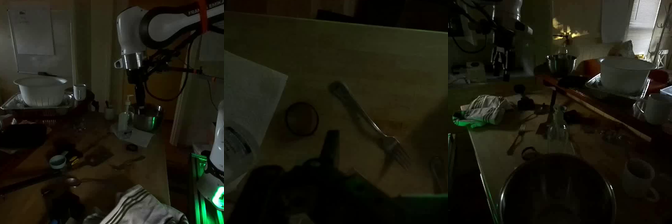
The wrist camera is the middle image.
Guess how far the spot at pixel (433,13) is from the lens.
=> 578 mm
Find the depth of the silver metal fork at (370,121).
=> 439 mm
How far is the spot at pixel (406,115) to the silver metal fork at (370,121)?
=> 65 mm
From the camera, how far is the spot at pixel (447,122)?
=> 426 mm
